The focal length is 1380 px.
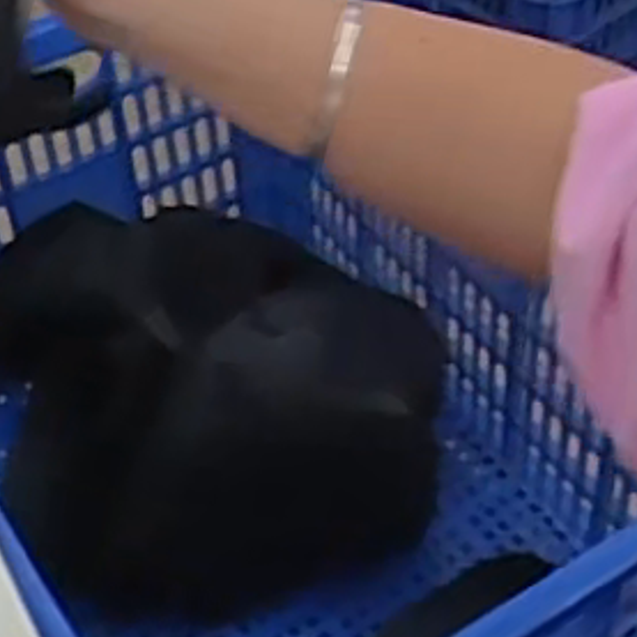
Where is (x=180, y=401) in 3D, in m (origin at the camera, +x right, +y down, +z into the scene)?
(-0.096, 0.057, 0.959)

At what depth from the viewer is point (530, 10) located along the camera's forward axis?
1.285 m

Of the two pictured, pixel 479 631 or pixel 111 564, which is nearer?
pixel 479 631

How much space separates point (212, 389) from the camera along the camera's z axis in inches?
38.23

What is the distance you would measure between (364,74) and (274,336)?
1.805 ft

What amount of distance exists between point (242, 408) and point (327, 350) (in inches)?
3.71

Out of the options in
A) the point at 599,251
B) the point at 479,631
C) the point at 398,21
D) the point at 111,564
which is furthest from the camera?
the point at 111,564

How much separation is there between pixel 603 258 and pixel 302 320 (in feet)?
1.978

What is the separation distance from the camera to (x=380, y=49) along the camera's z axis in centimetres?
46.6

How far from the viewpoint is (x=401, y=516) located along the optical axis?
0.951 m

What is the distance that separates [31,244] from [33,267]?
0.023 m

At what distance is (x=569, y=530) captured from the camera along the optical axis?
39.22 inches

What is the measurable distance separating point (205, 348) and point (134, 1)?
1.819 feet

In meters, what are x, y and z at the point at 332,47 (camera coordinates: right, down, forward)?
(0.005, -0.093, 0.468)

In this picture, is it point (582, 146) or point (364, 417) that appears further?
point (364, 417)

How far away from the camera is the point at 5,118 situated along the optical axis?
479mm

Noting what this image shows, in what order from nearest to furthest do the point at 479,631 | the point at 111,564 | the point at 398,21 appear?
the point at 398,21 < the point at 479,631 < the point at 111,564

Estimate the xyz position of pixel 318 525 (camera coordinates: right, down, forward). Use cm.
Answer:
(0.0, 14.0, 94.9)

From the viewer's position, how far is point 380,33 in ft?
1.533

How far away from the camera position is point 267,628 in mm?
987

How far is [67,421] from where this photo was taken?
0.942 m

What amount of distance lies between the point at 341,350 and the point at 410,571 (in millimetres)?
163

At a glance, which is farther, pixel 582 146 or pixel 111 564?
pixel 111 564
